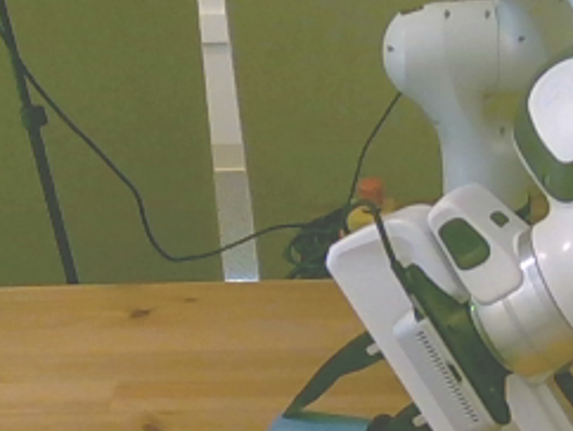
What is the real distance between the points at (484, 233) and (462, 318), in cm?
5.5
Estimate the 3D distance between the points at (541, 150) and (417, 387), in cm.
16.7
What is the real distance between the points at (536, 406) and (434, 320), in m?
0.08
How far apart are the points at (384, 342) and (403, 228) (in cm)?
7.9
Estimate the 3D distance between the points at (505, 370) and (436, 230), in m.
0.10
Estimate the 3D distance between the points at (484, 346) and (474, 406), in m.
0.05
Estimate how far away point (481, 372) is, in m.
0.58
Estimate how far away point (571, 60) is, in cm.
54.4
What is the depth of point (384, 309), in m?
0.59
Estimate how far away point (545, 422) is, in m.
0.58
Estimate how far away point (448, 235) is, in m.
0.55
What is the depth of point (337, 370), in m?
0.63
